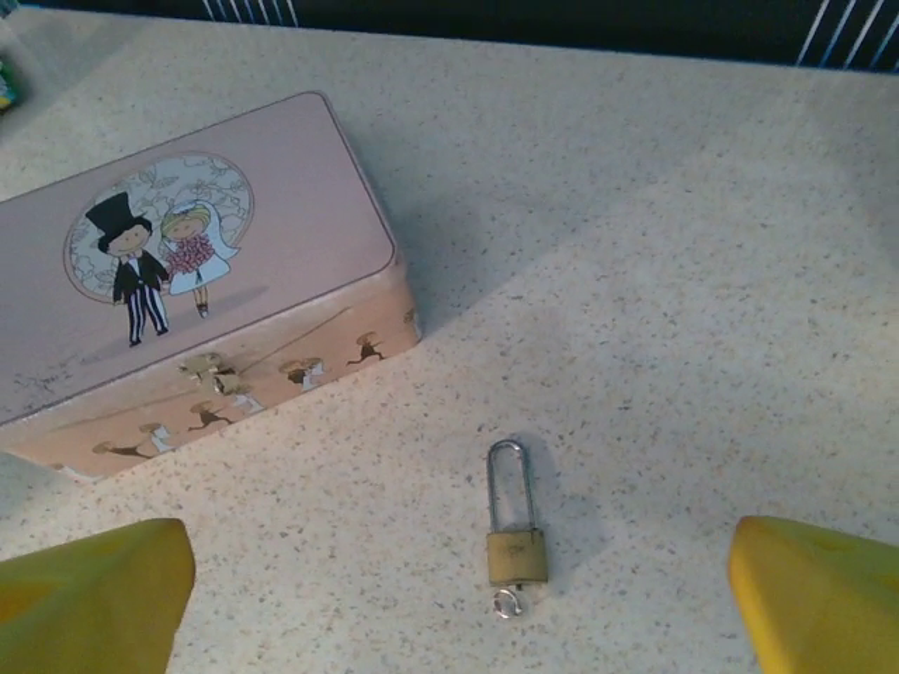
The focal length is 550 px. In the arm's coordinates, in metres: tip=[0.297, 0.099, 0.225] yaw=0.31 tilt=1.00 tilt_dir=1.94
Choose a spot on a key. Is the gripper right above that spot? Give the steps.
Key: pixel (506, 604)
Going straight down, the gripper lands at: (503, 629)
Offset right in the picture: about 0.002 m
Offset up in the picture: about 0.012 m
Picture right, in the arm's axes = (cos(yaw), sin(yaw)) = (cos(0.31), sin(0.31)) = (0.952, 0.305)
Picture up, in the arm's axes = (-sin(yaw), cos(yaw)) = (-0.305, 0.952)
Move = offset right * picture right + offset up * picture up = 0.002 * (0.952, 0.305) + 0.012 * (-0.305, 0.952) = (-0.002, 0.012) m
Goal = tip + move = (0.297, 0.099) + (-0.002, 0.012) = (0.295, 0.111) m
Distance to move = sqrt((-0.002)^2 + 0.012^2) = 0.012 m
Lined up (within 0.02 m)? 0.012 < 0.02, so yes
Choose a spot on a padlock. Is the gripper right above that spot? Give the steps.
Padlock: pixel (516, 541)
Going straight down, the gripper lands at: (503, 629)
Offset right in the picture: about 0.009 m
Offset up in the picture: about 0.040 m
Picture right, in the arm's axes = (cos(yaw), sin(yaw)) = (cos(0.31), sin(0.31)) = (0.952, 0.305)
Picture up, in the arm's axes = (-sin(yaw), cos(yaw)) = (-0.305, 0.952)
Move = offset right * picture right + offset up * picture up = 0.009 * (0.952, 0.305) + 0.040 * (-0.305, 0.952) = (-0.004, 0.041) m
Goal = tip + move = (0.297, 0.099) + (-0.004, 0.041) = (0.293, 0.140) m
Distance to move = sqrt((-0.004)^2 + 0.041^2) = 0.041 m
Lined up (within 0.02 m)? 0.041 >= 0.02, so no
